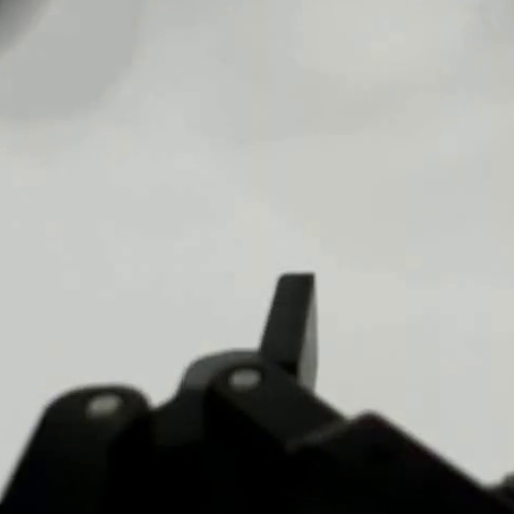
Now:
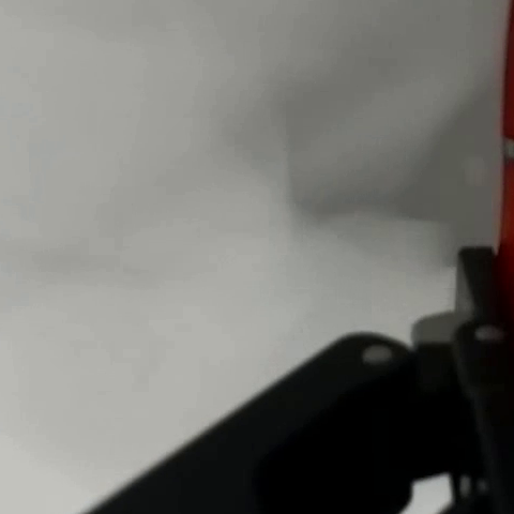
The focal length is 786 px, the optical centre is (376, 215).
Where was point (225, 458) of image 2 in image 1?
on the gripper
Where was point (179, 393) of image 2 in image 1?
[455, 453]
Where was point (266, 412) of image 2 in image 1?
on the gripper
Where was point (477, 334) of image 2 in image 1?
on the gripper
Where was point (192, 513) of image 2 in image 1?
on the gripper
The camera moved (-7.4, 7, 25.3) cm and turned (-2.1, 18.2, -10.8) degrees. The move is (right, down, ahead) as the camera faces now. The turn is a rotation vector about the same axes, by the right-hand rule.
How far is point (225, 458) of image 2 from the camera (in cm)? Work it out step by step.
In image 1: it moves with the camera, so can't triangulate
Depth by eye ≈ 9.7 cm
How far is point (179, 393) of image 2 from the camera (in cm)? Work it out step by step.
In image 1: (455, 453)
Lens distortion: small
With the camera's turn undone = (455, 453) rotated by (2.1, -18.2, 10.8) degrees = (159, 415)
Disparity in y = 415 − 393 = 22 px
Pixels from centre = 415 − 215 = 200 px
Depth = (focal length × move down − pixels from centre × move ahead) / disparity = (786 × 7 − 200 × 25.3) / 22 = (5502 − 5060) / 22 = 442 / 22 = 20.1 cm
